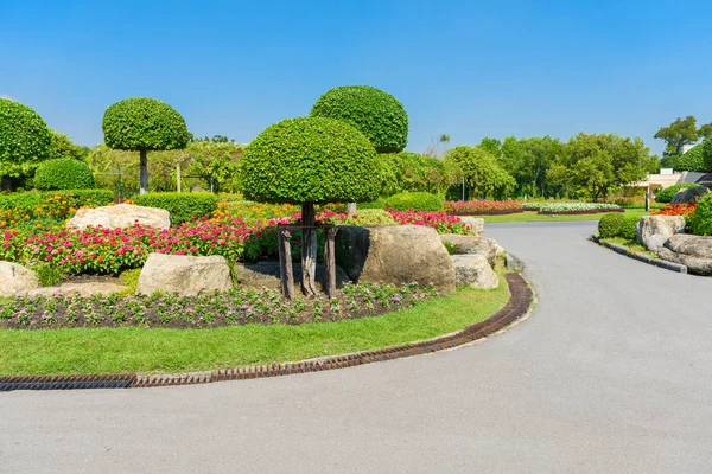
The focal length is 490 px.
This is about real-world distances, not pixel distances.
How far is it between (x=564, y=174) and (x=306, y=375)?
41.8m

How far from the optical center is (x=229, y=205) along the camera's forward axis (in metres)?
13.4

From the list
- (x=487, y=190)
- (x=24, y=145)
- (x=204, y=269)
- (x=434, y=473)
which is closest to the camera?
(x=434, y=473)

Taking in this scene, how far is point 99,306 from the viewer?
6445mm

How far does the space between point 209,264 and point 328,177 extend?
242cm

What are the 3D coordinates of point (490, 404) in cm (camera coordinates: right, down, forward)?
(114, 142, 416)

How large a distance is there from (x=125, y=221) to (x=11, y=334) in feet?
17.8

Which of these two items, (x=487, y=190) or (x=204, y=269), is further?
(x=487, y=190)

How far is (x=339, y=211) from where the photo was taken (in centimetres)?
1301

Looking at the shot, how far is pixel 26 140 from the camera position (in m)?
13.8

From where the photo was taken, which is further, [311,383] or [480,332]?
[480,332]

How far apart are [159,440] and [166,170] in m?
29.1

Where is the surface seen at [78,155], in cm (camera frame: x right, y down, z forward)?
(-1822, -535, 3238)

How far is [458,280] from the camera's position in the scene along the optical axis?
8391 millimetres

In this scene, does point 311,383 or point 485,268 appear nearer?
point 311,383

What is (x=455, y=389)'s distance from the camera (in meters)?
4.49

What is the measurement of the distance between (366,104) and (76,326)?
737 centimetres

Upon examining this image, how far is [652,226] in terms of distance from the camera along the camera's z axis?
12773 mm

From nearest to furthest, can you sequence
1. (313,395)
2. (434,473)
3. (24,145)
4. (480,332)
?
(434,473), (313,395), (480,332), (24,145)

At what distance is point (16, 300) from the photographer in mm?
6703

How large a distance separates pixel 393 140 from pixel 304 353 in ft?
23.7

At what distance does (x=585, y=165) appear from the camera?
121 feet

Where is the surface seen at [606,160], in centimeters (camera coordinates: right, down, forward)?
(1908, -582, 3744)
